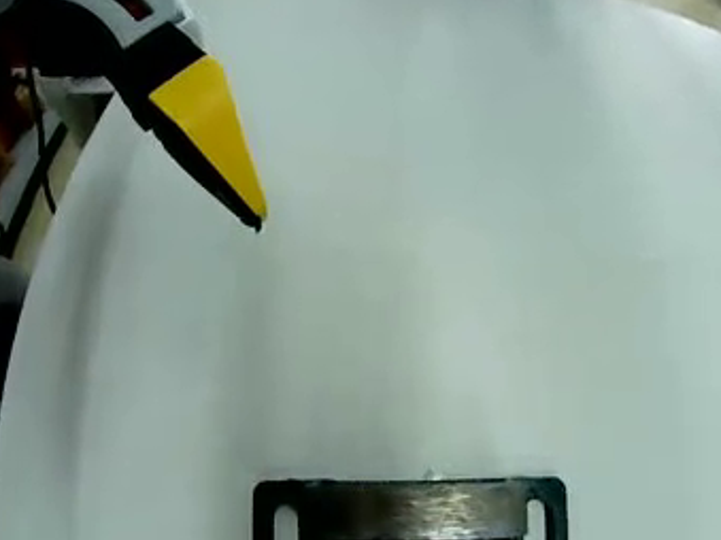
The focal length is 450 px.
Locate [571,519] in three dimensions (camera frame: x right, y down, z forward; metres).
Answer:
(0.095, 0.110, 0.165)

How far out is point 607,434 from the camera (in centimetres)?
18.3

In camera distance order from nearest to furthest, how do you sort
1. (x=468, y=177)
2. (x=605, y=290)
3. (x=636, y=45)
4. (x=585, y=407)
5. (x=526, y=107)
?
1. (x=585, y=407)
2. (x=605, y=290)
3. (x=468, y=177)
4. (x=526, y=107)
5. (x=636, y=45)

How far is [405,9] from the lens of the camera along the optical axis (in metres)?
0.37

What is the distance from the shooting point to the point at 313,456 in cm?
19.0

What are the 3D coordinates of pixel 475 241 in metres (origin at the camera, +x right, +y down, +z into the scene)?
(0.062, -0.017, 0.240)

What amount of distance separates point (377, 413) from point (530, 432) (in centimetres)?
7.2

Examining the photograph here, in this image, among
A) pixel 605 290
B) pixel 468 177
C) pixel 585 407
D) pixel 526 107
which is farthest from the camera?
pixel 526 107

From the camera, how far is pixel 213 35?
378mm

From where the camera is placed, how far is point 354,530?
5.24 inches

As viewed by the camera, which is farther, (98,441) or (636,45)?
(636,45)

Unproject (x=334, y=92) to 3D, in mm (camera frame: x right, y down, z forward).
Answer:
(-20, -130, 311)

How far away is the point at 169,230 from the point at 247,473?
0.501 ft

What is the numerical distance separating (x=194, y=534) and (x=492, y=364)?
16.5 cm

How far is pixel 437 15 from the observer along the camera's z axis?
36.6cm

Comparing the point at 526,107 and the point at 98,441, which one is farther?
the point at 526,107

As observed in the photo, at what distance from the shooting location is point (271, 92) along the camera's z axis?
12.50 inches

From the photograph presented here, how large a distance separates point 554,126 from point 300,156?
0.17 meters

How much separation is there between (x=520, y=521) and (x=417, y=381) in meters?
0.09

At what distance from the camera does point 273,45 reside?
0.35 metres

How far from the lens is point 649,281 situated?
0.22 metres

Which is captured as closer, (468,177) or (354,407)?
(354,407)

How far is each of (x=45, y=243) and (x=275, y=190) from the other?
17.7 centimetres
